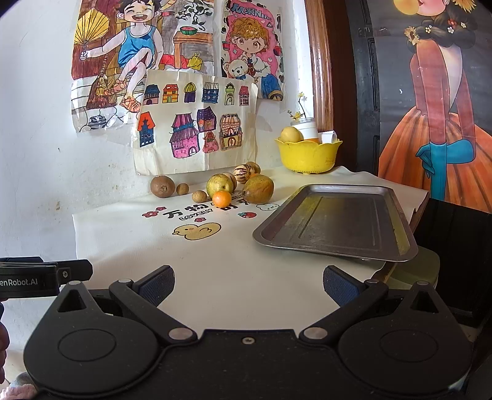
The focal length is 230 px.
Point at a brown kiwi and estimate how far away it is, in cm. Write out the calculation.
Position in the image: (162, 185)
Endpoints: (162, 175), (162, 198)
Size in the image = 198 - 175 = 23 px
Actual size ≈ 4.9 cm
Distance from the camera = focal length · actual size / size in the image = 230 · 4.9 / 23 = 49.0 cm
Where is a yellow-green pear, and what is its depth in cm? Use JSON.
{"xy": [219, 185], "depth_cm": 43.4}
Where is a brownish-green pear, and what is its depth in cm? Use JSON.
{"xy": [258, 188], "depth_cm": 40.5}
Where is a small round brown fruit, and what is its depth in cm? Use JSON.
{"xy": [182, 188], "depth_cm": 50.4}
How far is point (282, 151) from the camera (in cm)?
66.4
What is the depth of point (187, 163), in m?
0.556
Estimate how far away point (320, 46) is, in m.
0.617
